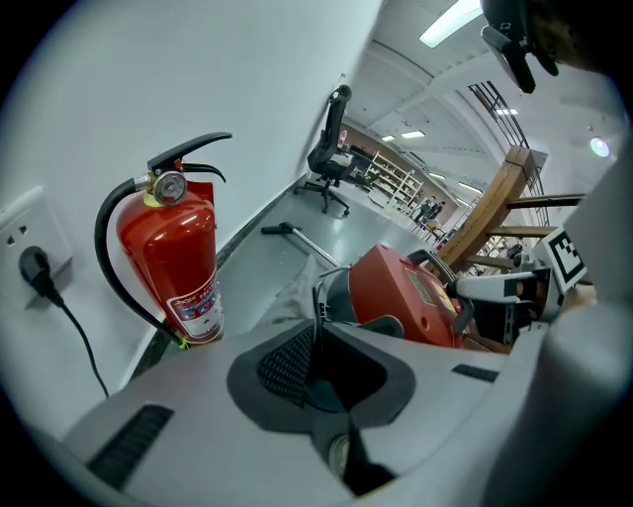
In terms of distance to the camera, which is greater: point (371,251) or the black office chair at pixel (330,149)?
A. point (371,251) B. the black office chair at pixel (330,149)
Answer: B. the black office chair at pixel (330,149)
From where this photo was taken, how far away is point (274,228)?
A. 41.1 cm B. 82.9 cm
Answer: B. 82.9 cm
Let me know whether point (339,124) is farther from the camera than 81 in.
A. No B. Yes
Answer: A. No
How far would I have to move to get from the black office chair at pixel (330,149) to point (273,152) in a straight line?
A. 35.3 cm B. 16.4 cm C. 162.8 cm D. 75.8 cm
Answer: D. 75.8 cm
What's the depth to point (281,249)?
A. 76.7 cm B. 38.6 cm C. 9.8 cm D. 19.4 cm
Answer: A. 76.7 cm
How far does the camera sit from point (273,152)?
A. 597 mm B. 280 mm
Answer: A. 597 mm
